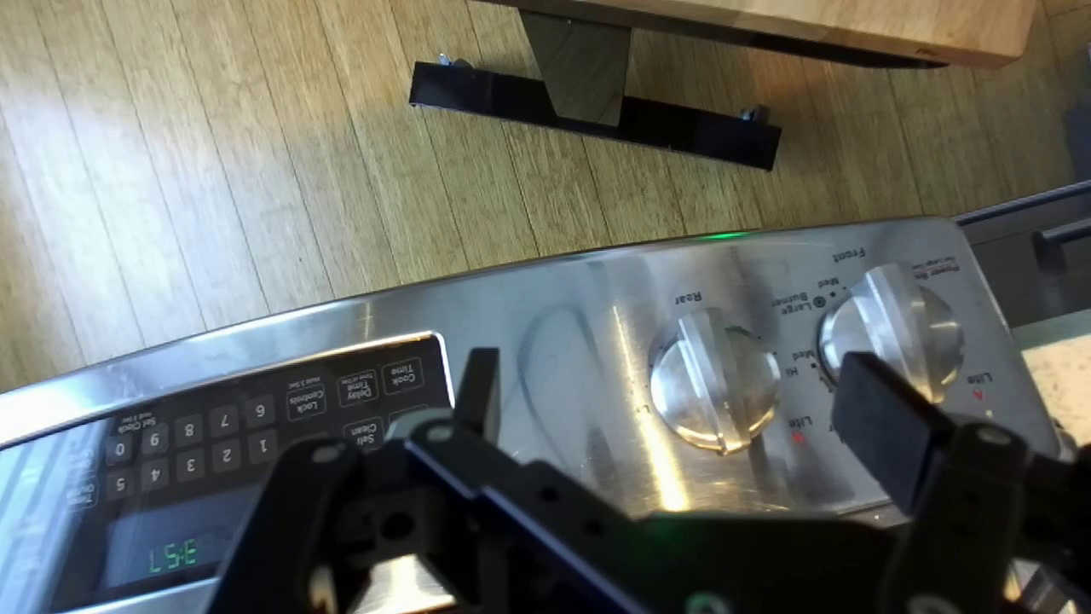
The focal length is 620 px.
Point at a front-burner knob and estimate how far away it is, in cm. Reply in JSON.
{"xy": [890, 329], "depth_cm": 24.2}
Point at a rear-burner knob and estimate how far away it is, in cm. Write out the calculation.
Location: (713, 379)
Endpoints: (662, 348), (767, 422)
Size in the image = √((767 − 662)² + (422 − 348)²) = 128 px
Actual size ≈ 5.0 cm
Distance = focal length × actual size / size in the image = 620 × 5.0 / 128 = 24.2 cm
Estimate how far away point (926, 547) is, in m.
0.08
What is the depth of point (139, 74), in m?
1.27
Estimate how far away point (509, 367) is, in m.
0.28
